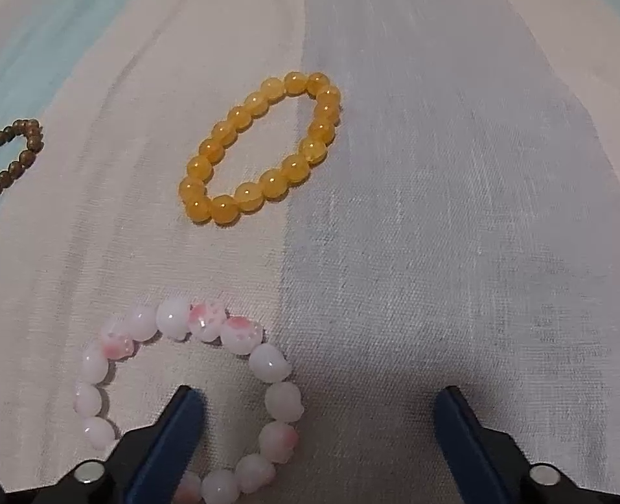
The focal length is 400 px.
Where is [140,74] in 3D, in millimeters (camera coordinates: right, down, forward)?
(-91, -98, 187)

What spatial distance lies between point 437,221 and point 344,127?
5.4 cm

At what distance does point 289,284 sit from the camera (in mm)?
129

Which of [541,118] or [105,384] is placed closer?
[105,384]

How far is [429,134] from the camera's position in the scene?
6.05 inches

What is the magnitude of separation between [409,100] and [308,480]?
15.3 cm

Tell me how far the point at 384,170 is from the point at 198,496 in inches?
5.11

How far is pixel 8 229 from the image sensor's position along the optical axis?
150 millimetres

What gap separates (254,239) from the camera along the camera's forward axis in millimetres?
137

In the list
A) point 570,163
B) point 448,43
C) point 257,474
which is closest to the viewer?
point 257,474

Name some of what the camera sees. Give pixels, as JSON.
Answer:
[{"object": "amber bracelet", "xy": [264, 149]}, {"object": "pink-white bracelet", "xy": [189, 396]}]

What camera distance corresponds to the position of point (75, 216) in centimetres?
14.9

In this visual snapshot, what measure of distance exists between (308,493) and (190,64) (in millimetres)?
199

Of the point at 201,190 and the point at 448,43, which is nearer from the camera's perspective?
the point at 201,190

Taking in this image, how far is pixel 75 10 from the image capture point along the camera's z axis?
259mm

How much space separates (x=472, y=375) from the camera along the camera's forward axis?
11.3cm

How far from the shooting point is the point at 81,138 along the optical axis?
0.555 feet

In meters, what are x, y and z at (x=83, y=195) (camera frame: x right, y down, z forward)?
(-0.098, -0.026, 0.153)
